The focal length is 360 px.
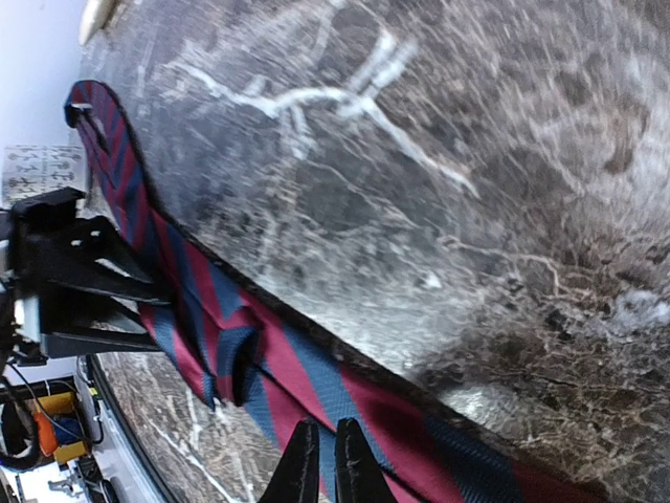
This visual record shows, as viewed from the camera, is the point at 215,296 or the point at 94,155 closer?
the point at 215,296

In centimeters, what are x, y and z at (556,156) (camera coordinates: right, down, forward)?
(5.4, -2.2, 6.9)

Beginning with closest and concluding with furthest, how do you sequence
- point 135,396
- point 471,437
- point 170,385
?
point 471,437 → point 170,385 → point 135,396

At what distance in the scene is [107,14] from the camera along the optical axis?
35.4cm

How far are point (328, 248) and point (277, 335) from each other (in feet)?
0.125

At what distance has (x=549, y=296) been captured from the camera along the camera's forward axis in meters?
0.073

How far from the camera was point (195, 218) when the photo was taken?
0.595ft

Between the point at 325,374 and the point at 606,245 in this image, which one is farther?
the point at 325,374

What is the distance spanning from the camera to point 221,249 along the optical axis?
16.4 cm

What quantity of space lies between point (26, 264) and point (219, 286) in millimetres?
117

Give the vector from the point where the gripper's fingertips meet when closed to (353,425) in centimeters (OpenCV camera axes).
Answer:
(0.7, -0.7, -0.8)

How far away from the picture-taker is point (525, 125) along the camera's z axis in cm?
7.4

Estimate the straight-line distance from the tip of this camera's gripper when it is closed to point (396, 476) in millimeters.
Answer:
29

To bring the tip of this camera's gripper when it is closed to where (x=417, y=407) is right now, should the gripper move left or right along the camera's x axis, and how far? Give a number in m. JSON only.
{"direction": "right", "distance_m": 0.027}

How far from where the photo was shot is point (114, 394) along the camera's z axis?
1.245ft

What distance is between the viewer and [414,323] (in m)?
0.099

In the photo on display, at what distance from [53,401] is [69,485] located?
2837 millimetres

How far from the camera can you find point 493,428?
0.270ft

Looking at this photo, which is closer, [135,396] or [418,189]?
[418,189]

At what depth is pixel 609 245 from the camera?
0.204 feet

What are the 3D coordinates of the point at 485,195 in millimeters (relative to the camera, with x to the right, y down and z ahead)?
(40, -14, 83)

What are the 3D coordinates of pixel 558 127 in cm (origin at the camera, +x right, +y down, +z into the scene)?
(5.4, -2.9, 6.8)

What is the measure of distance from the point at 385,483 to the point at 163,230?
18.6 centimetres

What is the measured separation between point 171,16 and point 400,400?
0.278 m

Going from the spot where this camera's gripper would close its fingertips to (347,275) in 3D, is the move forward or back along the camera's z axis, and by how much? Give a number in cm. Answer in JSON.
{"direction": "forward", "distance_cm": 2.1}

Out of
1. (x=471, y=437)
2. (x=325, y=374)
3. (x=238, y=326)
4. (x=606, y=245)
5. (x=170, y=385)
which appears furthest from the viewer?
(x=170, y=385)

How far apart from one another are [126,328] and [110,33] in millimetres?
400
